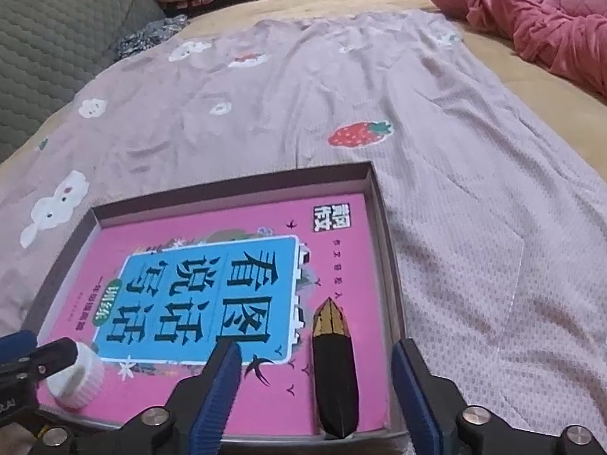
gripper opening for the slim black case: 23 millimetres
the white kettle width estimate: Not in frame
